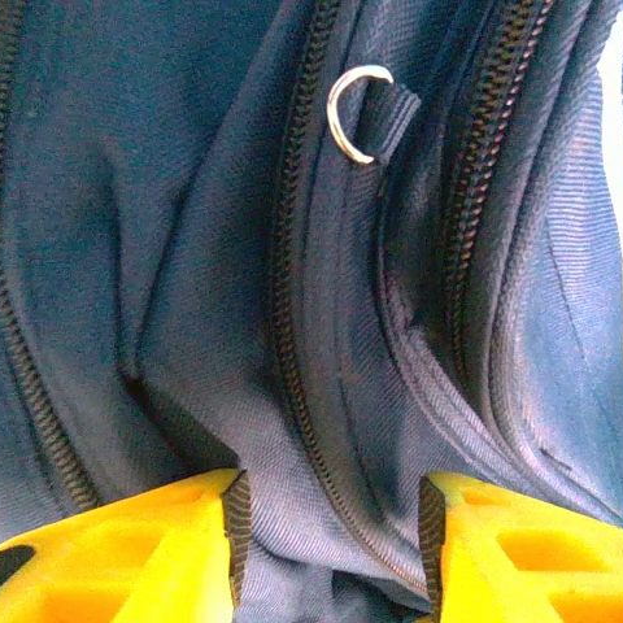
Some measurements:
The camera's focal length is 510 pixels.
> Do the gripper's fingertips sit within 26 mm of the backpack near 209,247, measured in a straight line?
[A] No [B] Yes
A
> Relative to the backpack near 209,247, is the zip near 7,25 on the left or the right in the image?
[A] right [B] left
B
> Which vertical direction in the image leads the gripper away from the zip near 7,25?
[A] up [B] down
B
